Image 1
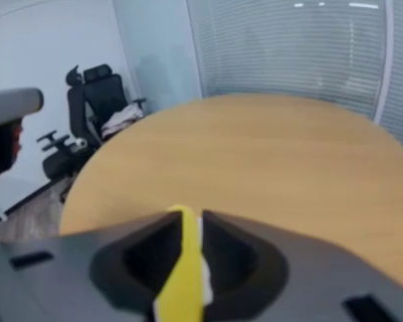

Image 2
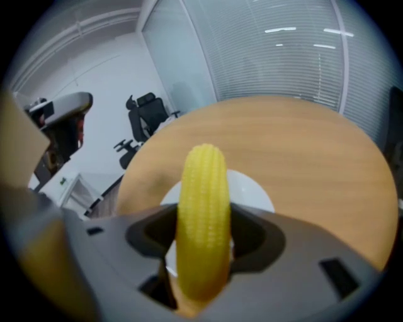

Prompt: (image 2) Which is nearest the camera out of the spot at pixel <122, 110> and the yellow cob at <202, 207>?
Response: the yellow cob at <202, 207>

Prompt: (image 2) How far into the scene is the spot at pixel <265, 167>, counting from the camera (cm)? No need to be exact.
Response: 14 cm

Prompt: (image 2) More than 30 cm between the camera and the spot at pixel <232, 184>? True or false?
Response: false

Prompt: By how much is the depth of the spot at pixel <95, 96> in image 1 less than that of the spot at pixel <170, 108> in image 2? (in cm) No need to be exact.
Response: 37 cm

